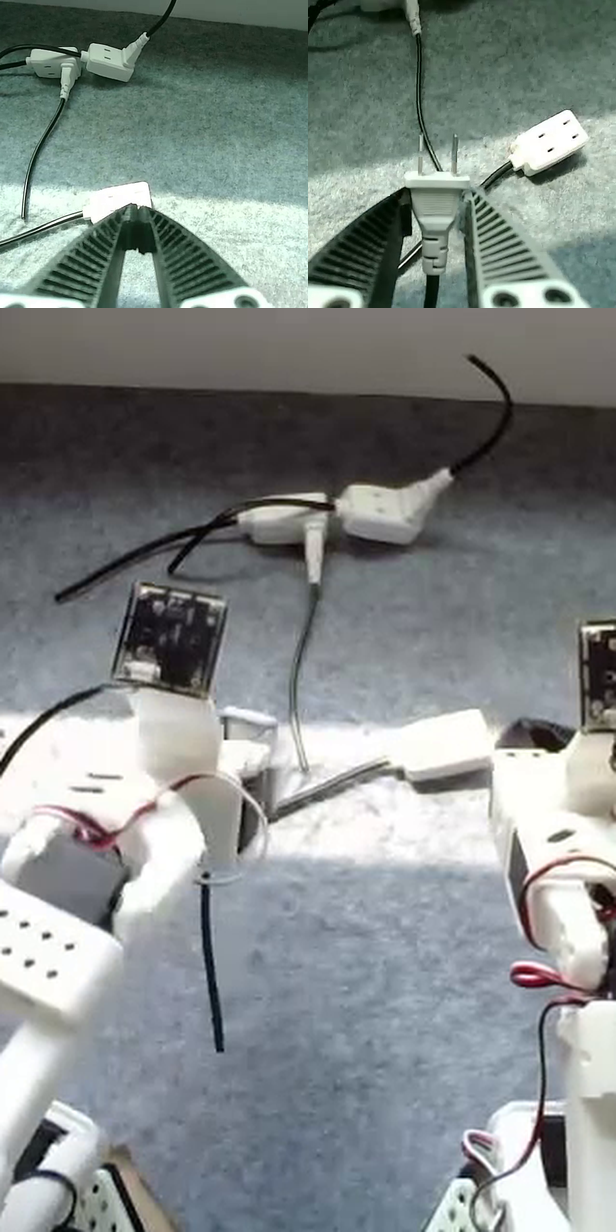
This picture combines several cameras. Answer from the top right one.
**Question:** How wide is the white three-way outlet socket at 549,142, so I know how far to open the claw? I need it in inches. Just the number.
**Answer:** 1.2

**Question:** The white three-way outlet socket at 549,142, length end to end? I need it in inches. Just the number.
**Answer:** 2.3

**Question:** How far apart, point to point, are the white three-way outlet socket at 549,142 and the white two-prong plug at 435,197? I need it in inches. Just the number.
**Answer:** 5.5

